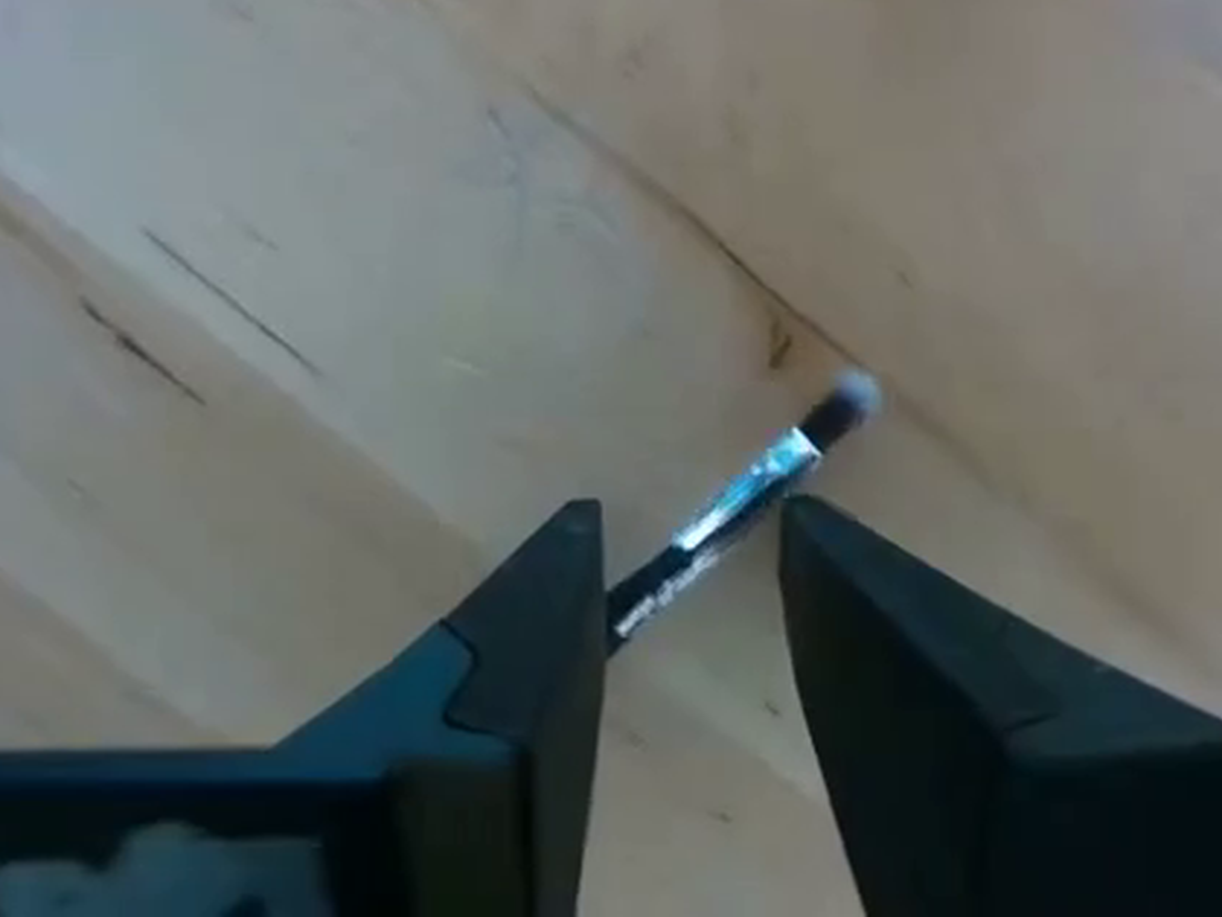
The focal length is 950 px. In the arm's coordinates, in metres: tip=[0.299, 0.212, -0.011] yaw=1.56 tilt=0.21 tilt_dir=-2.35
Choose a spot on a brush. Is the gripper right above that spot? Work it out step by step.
Brush: at (647, 592)
Going straight down, the gripper lands at: (711, 543)
Offset right in the image: about -0.007 m
Offset up in the image: about -0.005 m
Image right, in the arm's axes = (cos(yaw), sin(yaw)) = (cos(1.56), sin(1.56)) = (0.011, 1.000)
Image up, in the arm's axes = (-sin(yaw), cos(yaw)) = (-1.000, 0.011)
Move = offset right * image right + offset up * image up = -0.007 * (0.011, 1.000) + (-0.005) * (-1.000, 0.011) = (0.005, -0.007) m
Goal = tip + move = (0.299, 0.212) + (0.005, -0.007) = (0.304, 0.205) m
Distance to move = sqrt(0.005^2 + (-0.007)^2) = 0.009 m
Lined up (within 0.02 m)? 0.009 < 0.02, so yes
